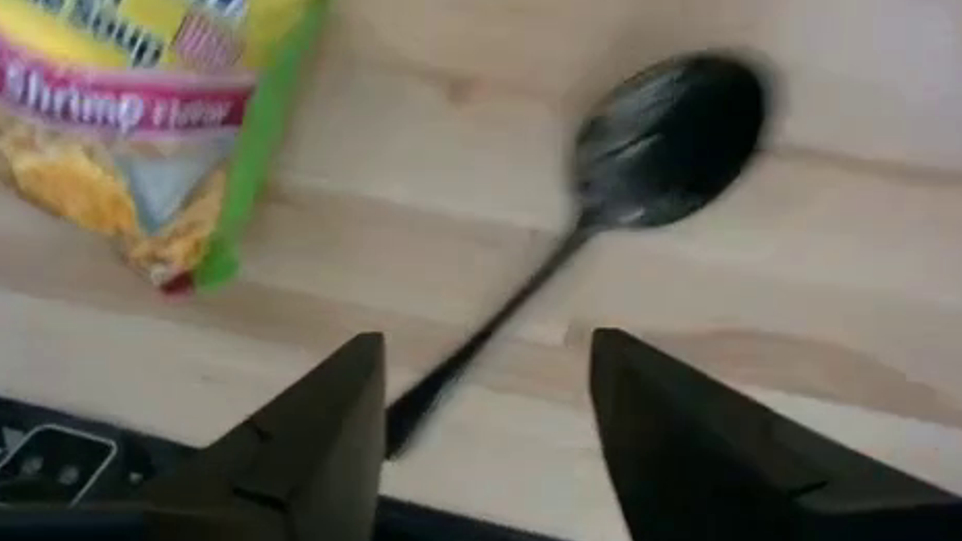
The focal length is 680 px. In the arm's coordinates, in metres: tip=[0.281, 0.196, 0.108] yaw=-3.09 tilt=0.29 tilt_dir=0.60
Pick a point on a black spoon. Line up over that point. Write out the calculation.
Black spoon: at (660, 144)
Where the gripper would land: (568, 134)
Offset right in the picture ≈ 0.026 m
Offset up in the picture ≈ 0.005 m
Picture right, in the arm's axes = (cos(yaw), sin(yaw)) = (cos(-3.09), sin(-3.09)) = (-0.999, -0.052)
Picture up, in the arm's axes = (-sin(yaw), cos(yaw)) = (0.052, -0.999)
Move = offset right · picture right + offset up · picture up = 0.026 · (-0.999, -0.052) + 0.005 · (0.052, -0.999) = (-0.026, -0.006) m
Target = tip + move = (0.281, 0.196) + (-0.026, -0.006) = (0.255, 0.190) m
Distance to move = √((-0.026)² + (-0.006)²) = 0.027 m
Already lined up (within 0.02 m)? 0.027 ≥ 0.02, so no
